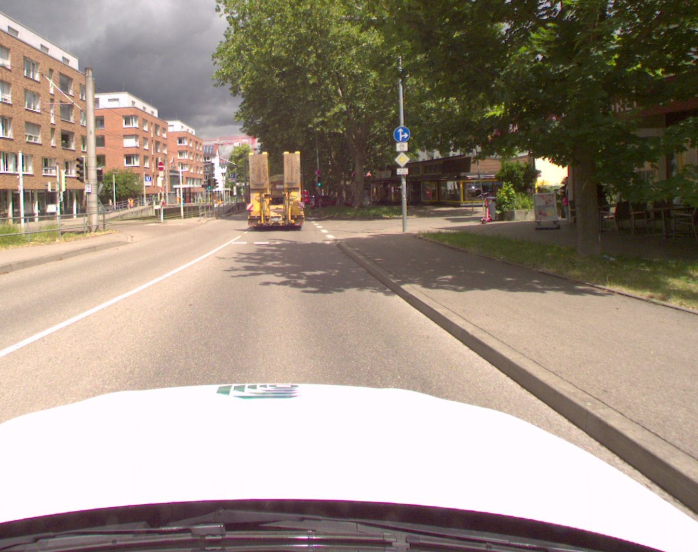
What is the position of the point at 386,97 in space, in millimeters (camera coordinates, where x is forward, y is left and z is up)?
(28962, -2054, 10162)

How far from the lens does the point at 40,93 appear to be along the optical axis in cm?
3855

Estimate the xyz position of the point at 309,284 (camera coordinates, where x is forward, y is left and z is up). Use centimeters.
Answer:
(904, 76, -13)

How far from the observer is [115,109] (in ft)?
210

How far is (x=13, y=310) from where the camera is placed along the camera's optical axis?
6476 millimetres

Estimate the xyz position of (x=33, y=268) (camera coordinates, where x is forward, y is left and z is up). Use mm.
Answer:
(10143, 6975, 77)

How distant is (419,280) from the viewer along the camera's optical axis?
8.52 metres

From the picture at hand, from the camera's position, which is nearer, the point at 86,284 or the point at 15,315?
the point at 15,315

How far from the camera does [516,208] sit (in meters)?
22.8

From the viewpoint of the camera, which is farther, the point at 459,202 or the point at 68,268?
the point at 459,202

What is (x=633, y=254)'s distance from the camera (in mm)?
10784

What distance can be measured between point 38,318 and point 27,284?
2.90m

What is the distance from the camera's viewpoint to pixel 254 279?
9.39 m

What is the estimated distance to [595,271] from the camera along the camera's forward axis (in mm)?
8775

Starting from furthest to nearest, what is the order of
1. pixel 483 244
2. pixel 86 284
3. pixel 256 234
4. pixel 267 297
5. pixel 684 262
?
1. pixel 256 234
2. pixel 483 244
3. pixel 684 262
4. pixel 86 284
5. pixel 267 297

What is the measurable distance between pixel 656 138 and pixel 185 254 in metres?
10.5

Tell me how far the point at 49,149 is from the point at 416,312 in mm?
45333

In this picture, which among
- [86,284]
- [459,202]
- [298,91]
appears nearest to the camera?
[86,284]

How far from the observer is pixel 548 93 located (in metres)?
8.44

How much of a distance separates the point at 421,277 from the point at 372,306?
178 cm

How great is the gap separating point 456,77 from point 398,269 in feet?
11.4

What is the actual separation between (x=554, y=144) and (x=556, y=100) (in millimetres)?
727

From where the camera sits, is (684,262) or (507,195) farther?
(507,195)
